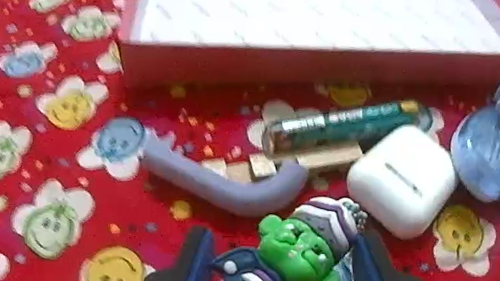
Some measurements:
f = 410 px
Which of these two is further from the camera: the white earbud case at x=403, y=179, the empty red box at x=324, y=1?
the empty red box
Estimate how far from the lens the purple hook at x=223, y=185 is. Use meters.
0.168 m
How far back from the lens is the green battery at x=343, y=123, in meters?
0.191 m
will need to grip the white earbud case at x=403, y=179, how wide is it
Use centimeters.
4.2 cm
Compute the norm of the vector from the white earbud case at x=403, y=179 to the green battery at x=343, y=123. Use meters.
0.040 m
